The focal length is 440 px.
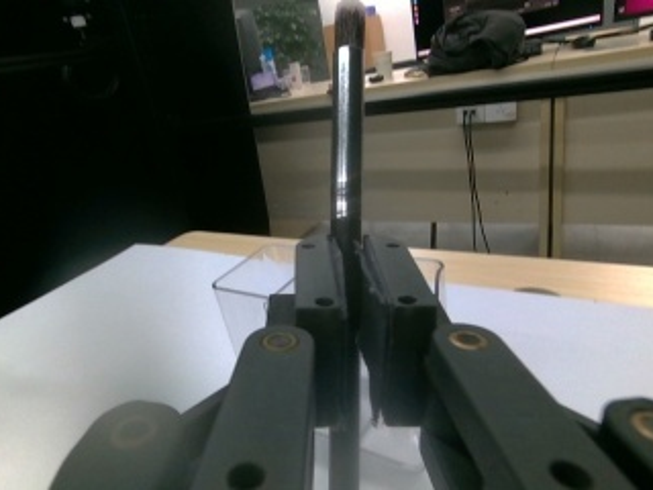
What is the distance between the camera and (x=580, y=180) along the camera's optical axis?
1353 mm

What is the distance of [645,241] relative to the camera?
1362mm

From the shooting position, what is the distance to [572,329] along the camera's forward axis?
0.33 meters

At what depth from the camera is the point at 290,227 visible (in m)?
1.91

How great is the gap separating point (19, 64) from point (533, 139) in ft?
4.87

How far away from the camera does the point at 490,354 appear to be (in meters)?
0.07

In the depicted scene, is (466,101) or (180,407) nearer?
(180,407)

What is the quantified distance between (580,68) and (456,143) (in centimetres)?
48.2

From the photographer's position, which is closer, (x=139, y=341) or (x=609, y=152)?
(x=139, y=341)

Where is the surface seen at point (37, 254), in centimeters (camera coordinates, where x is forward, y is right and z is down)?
(127.6, -86.2, 2.7)

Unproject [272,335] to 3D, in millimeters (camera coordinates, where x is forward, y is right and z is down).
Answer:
(71, -9, 15)

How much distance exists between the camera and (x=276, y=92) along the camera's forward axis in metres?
1.92

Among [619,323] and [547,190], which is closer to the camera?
[619,323]

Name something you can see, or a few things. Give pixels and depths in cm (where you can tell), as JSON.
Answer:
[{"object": "pen", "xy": [345, 133], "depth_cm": 10.7}, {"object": "clear box", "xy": [245, 292]}]

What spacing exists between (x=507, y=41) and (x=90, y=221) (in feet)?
4.52

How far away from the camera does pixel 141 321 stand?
1.465 ft

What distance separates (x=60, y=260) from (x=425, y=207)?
4.011ft

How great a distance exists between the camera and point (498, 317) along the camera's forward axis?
353 millimetres
